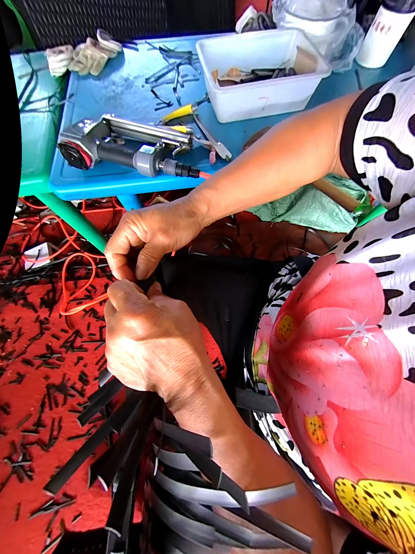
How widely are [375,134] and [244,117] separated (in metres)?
0.418

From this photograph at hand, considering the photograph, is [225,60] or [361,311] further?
[225,60]

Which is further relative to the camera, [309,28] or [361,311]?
[309,28]

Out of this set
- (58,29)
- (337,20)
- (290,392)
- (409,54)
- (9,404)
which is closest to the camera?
(290,392)

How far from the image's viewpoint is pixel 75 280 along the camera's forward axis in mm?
873

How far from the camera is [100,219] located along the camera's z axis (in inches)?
39.99

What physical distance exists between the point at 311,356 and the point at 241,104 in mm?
547

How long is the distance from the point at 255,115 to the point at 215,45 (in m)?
0.198

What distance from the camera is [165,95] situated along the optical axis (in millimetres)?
528

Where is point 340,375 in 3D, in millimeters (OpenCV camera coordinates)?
(114, 84, 164)

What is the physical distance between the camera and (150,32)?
3.512ft

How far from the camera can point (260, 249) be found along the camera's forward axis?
2.928ft

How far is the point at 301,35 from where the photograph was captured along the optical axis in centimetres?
49.8

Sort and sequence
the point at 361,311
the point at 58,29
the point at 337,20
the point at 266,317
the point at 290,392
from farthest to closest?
1. the point at 58,29
2. the point at 337,20
3. the point at 266,317
4. the point at 290,392
5. the point at 361,311

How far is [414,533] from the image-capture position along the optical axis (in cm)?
11.2

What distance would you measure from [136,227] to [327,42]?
755mm

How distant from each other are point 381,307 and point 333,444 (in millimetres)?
116

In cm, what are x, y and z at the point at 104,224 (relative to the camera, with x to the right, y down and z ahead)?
(-54.2, -27.5, 100.6)

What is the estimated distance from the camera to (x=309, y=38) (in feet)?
1.641

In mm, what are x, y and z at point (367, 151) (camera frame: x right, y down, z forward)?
(153, -119, 182)

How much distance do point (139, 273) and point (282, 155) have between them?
202mm

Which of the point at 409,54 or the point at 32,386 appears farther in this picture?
the point at 32,386

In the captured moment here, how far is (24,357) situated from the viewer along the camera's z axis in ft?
2.551
